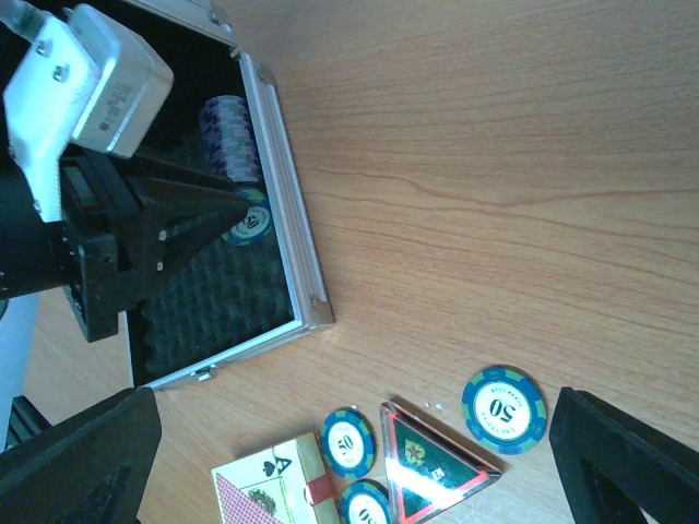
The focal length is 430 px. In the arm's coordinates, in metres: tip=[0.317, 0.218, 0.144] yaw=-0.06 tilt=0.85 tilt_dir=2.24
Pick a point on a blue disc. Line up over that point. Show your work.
Blue disc: pixel (504, 404)
Where the gripper would land: (527, 367)
Gap right in the image: about -0.011 m
Gap up in the image: about -0.018 m
Image right, in the arm's axes = (cos(yaw), sin(yaw)) = (cos(-0.06), sin(-0.06)) = (0.998, -0.060)
Image up, in the arm's axes = (-sin(yaw), cos(yaw)) = (0.060, 0.998)
Move = gap right * image right + gap up * image up = -0.011 * (0.998, -0.060) + (-0.018) * (0.060, 0.998) = (-0.012, -0.017) m
New position = tip + move = (0.317, 0.218) + (-0.012, -0.017) = (0.305, 0.201) m
Length of the move = sqrt((-0.012)^2 + (-0.017)^2) = 0.021 m
Lined up already (within 0.02 m)? 0.021 >= 0.02, so no
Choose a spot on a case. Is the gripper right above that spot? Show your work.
Case: pixel (190, 33)
Where the gripper would land: (527, 367)
Gap right in the image: about -0.179 m
Gap up in the image: about 0.207 m
Image right, in the arm's axes = (cos(yaw), sin(yaw)) = (cos(-0.06), sin(-0.06)) = (0.998, -0.060)
Image up, in the arm's axes = (-sin(yaw), cos(yaw)) = (0.060, 0.998)
Move = gap right * image right + gap up * image up = -0.179 * (0.998, -0.060) + 0.207 * (0.060, 0.998) = (-0.166, 0.217) m
New position = tip + move = (0.317, 0.218) + (-0.166, 0.217) = (0.151, 0.435) m
Length of the move = sqrt((-0.166)^2 + 0.217^2) = 0.273 m
Lined up (within 0.02 m)? 0.273 >= 0.02, so no
